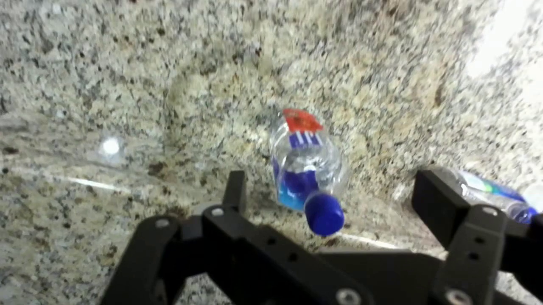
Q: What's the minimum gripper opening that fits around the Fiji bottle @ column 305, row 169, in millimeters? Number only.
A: 68
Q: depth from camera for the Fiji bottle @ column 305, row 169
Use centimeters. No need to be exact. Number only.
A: 29
